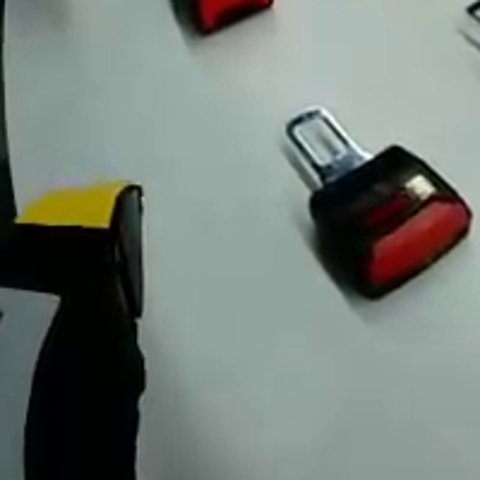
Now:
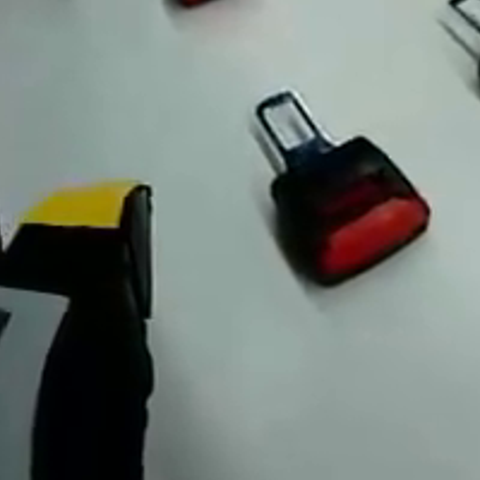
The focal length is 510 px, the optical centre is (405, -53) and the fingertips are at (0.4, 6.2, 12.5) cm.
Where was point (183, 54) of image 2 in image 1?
[204, 80]
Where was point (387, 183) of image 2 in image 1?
[426, 189]
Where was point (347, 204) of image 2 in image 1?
[387, 213]
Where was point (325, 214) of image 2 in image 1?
[365, 226]
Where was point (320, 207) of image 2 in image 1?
[359, 219]
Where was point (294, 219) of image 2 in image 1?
[334, 234]
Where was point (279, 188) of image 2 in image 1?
[316, 204]
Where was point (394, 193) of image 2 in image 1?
[435, 198]
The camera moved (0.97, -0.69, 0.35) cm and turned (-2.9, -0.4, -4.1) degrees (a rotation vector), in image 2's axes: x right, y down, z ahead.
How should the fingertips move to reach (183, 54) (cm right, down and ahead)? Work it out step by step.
Same point in image 1: (204, 80)
Lens distortion: too large to triangulate
Estimated depth ≈ 25.0 cm
Right of the camera ≈ -11.8 cm
Down from the camera ≈ 5.7 cm
From the fingertips = (right, down, depth) - fingertips = (-11.8, 5.7, 25.0) - (0.4, 6.2, 12.5) = (-12.2, -0.5, 12.5) cm
Between the fingers? no
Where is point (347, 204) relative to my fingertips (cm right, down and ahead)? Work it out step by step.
Same point in image 1: (387, 213)
Lens distortion: too large to triangulate
Estimated depth ≈ 16.8 cm
Right of the camera ≈ -2.1 cm
Down from the camera ≈ 9.3 cm
From the fingertips = (right, down, depth) - fingertips = (-2.1, 9.3, 16.8) - (0.4, 6.2, 12.5) = (-2.5, 3.1, 4.3) cm
Between the fingers? no
